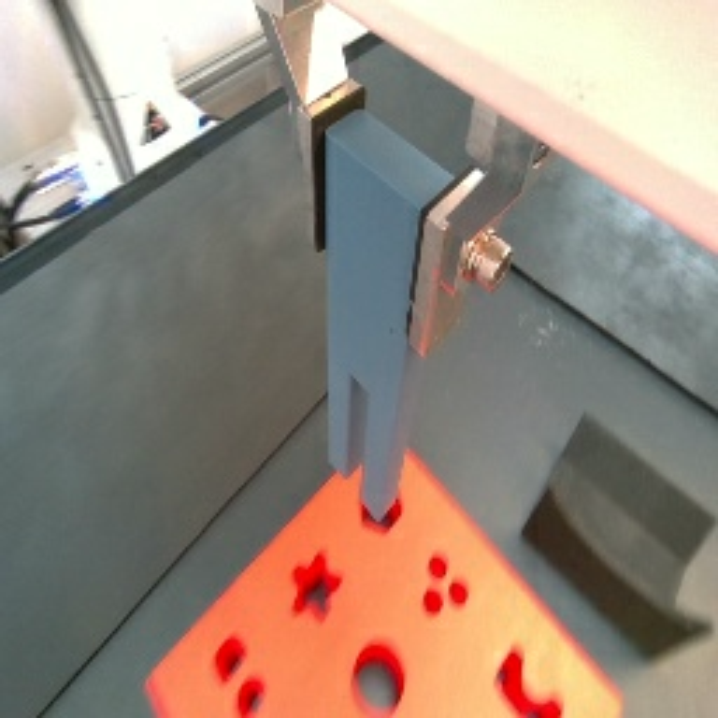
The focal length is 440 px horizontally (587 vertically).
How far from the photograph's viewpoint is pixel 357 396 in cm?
20.3

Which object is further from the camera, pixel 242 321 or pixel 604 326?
pixel 604 326

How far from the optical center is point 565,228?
51.9 cm

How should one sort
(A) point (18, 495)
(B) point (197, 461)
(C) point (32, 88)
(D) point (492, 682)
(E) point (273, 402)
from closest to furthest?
(D) point (492, 682), (A) point (18, 495), (B) point (197, 461), (E) point (273, 402), (C) point (32, 88)

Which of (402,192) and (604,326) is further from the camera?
(604,326)

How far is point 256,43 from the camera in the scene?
87.5cm

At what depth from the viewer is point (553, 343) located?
0.502m

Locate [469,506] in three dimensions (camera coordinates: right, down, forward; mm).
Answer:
(112, 101, 411)

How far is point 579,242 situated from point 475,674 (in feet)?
1.267

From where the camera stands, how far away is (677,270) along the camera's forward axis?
465 mm

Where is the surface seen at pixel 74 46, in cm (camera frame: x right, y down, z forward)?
(-27.2, -23.3, 42.8)

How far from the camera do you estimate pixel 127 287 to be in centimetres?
35.7

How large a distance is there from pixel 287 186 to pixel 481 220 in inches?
13.98

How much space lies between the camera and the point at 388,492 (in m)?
0.211

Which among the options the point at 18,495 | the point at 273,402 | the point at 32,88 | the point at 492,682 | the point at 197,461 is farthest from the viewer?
the point at 32,88

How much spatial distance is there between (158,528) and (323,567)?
0.478 ft

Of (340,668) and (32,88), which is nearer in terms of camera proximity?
(340,668)

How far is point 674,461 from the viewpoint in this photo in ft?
1.421

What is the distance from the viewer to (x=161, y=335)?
37.1 cm

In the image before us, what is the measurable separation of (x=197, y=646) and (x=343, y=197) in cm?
27.6

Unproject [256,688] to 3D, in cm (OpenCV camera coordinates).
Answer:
(-6.6, 17.2, 30.7)

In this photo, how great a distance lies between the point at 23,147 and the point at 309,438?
70.3cm

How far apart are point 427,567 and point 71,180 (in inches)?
21.17
